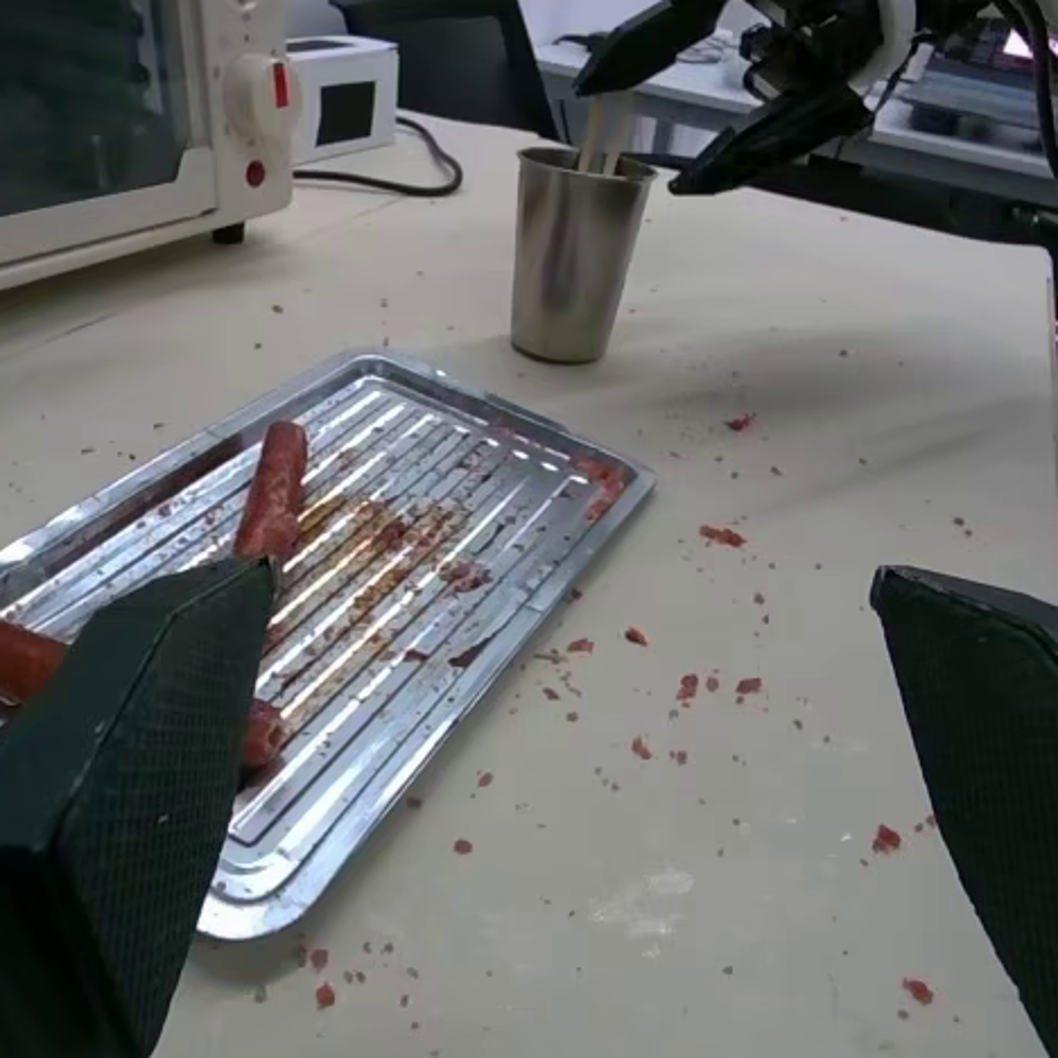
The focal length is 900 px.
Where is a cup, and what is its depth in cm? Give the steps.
Pixel: (577, 218)
Opposite edges: (561, 362), (585, 172)
Size in the image = sqrt((585 - 561)**2 + (362 - 172)**2) = 192 px
Physical size ~ 8.7 cm
Depth = focal length * physical size / size in the image = 900 * 8.7 / 192 = 40.8 cm
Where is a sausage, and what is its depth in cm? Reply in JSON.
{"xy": [276, 493], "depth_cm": 28.1}
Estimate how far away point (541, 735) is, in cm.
23.1
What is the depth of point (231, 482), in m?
0.300
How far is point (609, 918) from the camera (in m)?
0.192
